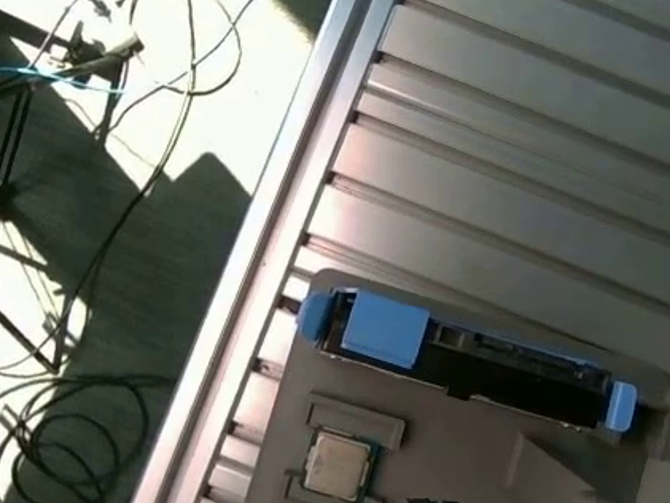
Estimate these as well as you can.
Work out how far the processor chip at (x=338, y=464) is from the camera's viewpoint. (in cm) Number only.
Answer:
35.1
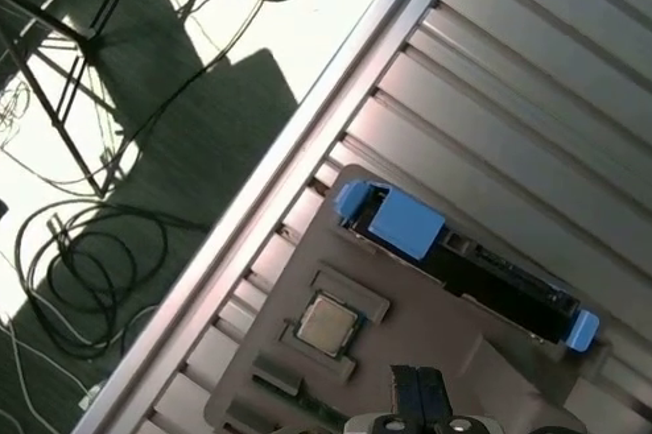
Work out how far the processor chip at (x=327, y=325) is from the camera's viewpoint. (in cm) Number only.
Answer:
35.1
